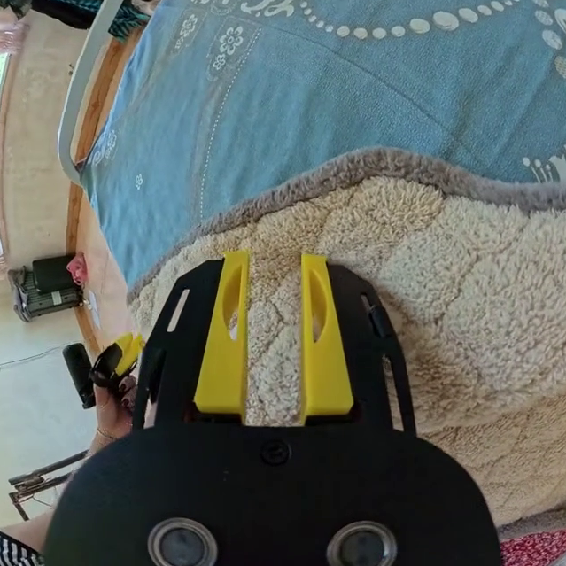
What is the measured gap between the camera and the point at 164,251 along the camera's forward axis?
25.6cm

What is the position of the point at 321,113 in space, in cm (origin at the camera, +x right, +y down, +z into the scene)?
(2.5, -10.5, 13.3)

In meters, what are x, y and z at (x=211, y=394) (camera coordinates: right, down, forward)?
(-0.020, 0.031, 0.064)

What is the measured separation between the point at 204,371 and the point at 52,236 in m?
3.290

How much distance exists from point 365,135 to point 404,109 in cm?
2.8

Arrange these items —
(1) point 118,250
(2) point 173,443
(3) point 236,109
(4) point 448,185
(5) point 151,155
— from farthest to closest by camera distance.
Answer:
(1) point 118,250
(5) point 151,155
(3) point 236,109
(4) point 448,185
(2) point 173,443

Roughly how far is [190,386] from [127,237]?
1.052ft

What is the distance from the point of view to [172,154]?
0.220m

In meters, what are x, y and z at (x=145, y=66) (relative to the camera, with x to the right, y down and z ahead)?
(-0.184, -0.284, 0.222)

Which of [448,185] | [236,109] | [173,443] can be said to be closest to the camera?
[173,443]

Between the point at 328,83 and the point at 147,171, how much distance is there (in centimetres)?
22.9

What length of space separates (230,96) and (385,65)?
12.5cm

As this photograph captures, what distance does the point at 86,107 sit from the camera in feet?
4.321

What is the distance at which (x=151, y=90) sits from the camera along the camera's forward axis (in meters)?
0.223

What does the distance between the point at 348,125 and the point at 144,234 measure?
0.856ft

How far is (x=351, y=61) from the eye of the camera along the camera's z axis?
113 mm

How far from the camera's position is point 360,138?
0.125 meters

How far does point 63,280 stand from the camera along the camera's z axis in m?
2.227

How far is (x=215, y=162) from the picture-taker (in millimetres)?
190

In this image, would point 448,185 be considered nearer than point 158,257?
Yes

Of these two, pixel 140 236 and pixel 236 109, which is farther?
pixel 140 236

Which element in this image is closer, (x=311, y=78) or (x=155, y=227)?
(x=311, y=78)

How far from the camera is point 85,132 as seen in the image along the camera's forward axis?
149.0 centimetres
